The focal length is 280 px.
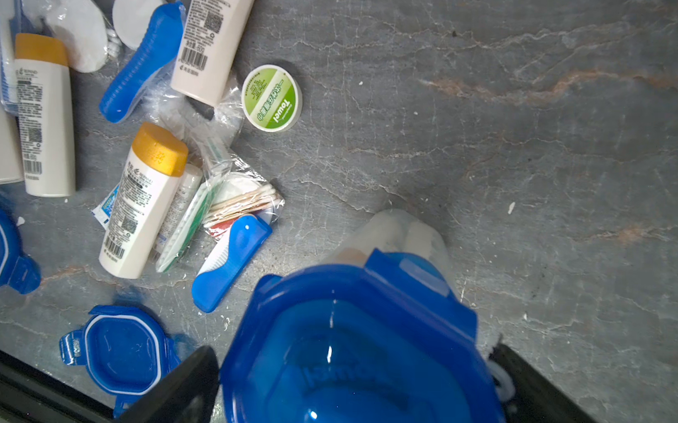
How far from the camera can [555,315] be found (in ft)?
0.689

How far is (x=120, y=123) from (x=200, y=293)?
153 millimetres

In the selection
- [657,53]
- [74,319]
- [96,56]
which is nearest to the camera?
[657,53]

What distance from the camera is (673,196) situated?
18.3cm

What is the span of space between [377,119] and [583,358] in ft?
0.777

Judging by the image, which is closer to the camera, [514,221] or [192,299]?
[514,221]

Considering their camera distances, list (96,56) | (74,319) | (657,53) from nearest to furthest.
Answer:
1. (657,53)
2. (96,56)
3. (74,319)

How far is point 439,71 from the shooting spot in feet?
0.648

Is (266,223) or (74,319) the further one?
(74,319)

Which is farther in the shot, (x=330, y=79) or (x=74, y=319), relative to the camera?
(x=74, y=319)

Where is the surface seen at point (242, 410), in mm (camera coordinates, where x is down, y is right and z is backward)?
(54, -28, -85)

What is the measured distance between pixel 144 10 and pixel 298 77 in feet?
0.414

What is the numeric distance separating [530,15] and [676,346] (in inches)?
9.92

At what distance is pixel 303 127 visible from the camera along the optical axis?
8.68 inches

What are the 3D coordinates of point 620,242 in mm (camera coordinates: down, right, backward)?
(21, 207, -194)

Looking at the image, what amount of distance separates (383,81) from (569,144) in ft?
0.462

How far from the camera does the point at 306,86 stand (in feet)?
0.705

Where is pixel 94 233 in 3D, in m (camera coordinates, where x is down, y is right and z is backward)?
(0.018, -0.224, -0.269)

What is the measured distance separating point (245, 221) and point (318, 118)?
0.316 feet

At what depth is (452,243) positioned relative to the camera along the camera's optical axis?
0.215 metres

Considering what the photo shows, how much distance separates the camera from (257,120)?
216 millimetres

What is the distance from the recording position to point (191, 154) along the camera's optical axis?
21.9 centimetres

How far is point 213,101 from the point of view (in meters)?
0.208
